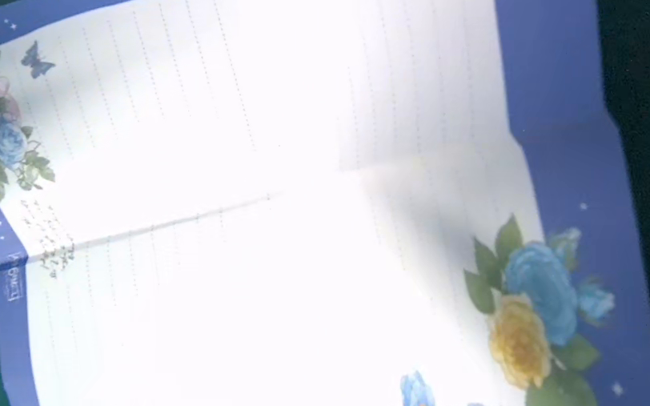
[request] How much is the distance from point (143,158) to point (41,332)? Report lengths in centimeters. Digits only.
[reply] 8.7
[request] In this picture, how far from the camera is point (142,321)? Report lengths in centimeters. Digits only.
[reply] 22.1
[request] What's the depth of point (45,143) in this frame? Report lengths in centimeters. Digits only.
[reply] 20.5
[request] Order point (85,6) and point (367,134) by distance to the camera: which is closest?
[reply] point (367,134)
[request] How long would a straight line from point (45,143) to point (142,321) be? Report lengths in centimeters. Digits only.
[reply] 7.1
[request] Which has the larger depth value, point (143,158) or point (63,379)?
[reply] point (63,379)
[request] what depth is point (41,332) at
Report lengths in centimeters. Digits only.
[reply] 23.6
